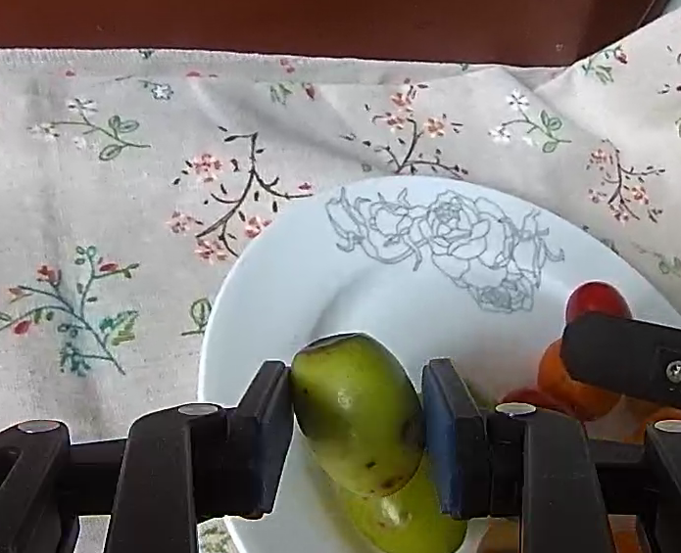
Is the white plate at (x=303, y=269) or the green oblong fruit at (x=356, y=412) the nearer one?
The green oblong fruit.

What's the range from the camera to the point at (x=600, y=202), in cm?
Approximately 33.2 cm.

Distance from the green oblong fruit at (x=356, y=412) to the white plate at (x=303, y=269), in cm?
Approximately 9.7 cm.

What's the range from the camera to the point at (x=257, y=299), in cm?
Approximately 21.5 cm.

